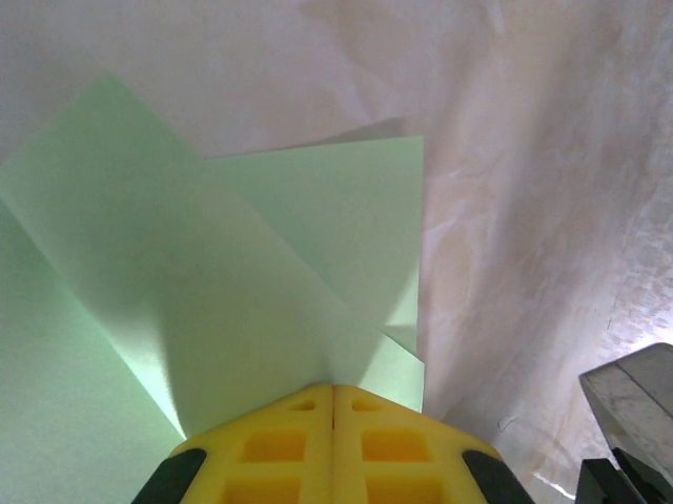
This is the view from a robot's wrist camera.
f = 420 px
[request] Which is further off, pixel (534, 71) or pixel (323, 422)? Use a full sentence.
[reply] Ranking pixel (534, 71) and pixel (323, 422) by depth, the farther comes out as pixel (534, 71).
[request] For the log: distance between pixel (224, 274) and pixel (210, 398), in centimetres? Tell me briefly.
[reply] From pixel (224, 274) to pixel (210, 398) it is 2.3 centimetres.
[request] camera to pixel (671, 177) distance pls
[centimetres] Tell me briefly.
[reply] Pixel (671, 177) is at a depth of 25.1 centimetres.
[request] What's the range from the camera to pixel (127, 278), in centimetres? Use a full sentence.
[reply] From the viewpoint of this photo, pixel (127, 278) is 6.1 centimetres away.
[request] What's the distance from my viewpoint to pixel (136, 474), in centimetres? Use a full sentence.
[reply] Seen from the camera, pixel (136, 474) lies at a depth of 6.9 centimetres.
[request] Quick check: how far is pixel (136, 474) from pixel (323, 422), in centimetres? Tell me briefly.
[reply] As the crow flies, pixel (136, 474) to pixel (323, 422) is 3.2 centimetres.
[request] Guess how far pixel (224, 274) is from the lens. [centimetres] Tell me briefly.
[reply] The scene depth at pixel (224, 274) is 7.1 centimetres.
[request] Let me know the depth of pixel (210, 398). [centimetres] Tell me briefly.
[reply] Judging by eye, pixel (210, 398) is 7.5 centimetres from the camera.
